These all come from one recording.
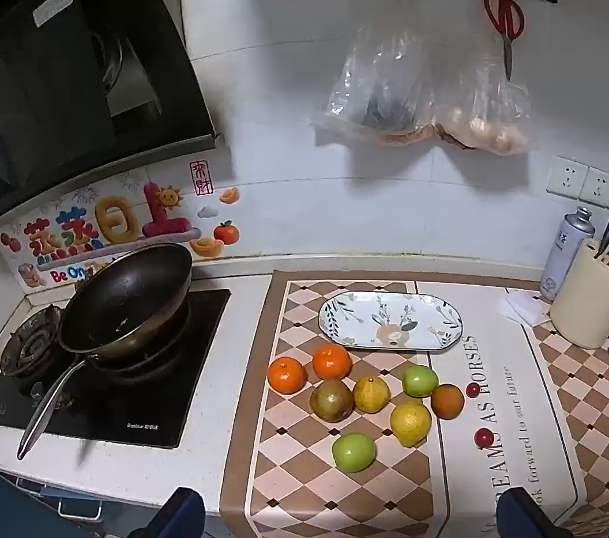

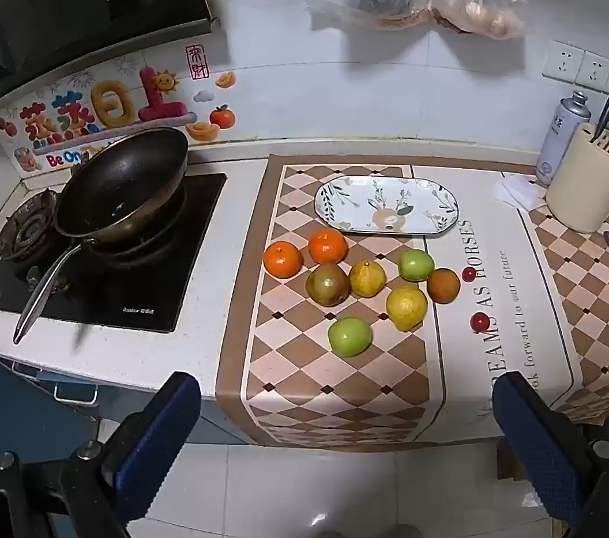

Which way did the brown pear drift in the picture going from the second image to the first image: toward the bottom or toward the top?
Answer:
toward the bottom
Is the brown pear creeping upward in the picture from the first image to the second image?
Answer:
yes
